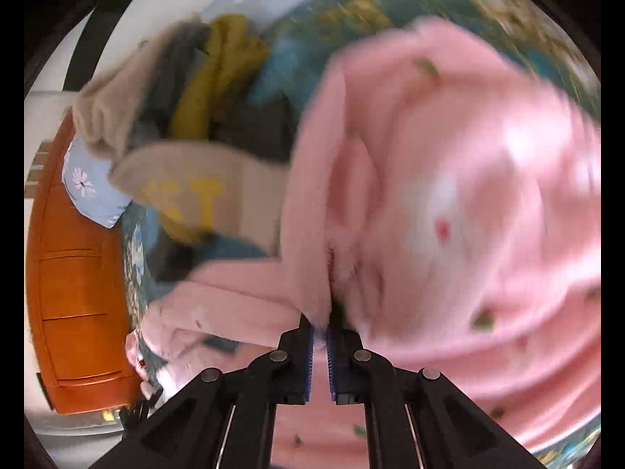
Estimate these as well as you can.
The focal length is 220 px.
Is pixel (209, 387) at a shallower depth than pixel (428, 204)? Yes.
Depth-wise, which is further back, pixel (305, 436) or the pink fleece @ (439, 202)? Pixel (305, 436).
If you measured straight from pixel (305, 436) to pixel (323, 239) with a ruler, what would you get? 17.0 centimetres.
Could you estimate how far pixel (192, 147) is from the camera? 16.9 centimetres.
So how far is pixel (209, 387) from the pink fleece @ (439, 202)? 13.2 centimetres.
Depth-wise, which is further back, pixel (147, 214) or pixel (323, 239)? Pixel (147, 214).
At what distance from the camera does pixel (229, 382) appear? 6.9 centimetres.
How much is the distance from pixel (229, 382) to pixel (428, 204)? 12.2 centimetres.
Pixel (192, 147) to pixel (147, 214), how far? 34.5 centimetres.
